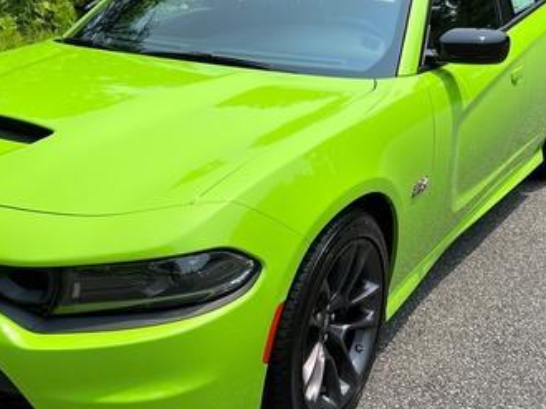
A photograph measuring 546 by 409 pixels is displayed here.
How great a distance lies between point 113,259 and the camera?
2032 millimetres

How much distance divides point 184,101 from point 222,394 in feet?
3.28

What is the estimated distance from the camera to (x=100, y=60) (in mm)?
3247

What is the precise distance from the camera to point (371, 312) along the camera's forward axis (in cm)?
282

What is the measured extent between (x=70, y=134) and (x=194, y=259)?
2.16 feet

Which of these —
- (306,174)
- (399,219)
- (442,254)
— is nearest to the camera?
(306,174)

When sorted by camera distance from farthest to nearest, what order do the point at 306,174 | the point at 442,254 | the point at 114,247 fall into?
the point at 442,254
the point at 306,174
the point at 114,247

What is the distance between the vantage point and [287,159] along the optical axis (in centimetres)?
237

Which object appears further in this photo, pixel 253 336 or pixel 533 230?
pixel 533 230

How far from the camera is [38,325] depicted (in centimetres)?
205

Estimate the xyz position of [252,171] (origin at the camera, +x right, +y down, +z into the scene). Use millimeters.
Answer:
(-57, -90, 2294)

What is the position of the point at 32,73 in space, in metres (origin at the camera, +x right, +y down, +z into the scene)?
(-0.90, -0.49, 3.09)

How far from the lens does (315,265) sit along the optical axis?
2.40m

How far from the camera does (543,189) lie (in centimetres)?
505

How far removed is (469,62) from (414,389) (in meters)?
1.20

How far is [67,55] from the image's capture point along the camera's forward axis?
11.0 ft

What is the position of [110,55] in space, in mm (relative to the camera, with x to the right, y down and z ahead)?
(-651, -595, 3313)

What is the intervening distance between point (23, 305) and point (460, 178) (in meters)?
2.01

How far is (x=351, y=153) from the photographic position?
2.59 m

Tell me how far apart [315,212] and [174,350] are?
587 millimetres

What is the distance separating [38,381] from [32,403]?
9 centimetres

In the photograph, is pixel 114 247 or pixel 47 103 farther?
pixel 47 103

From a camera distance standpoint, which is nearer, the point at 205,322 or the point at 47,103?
the point at 205,322
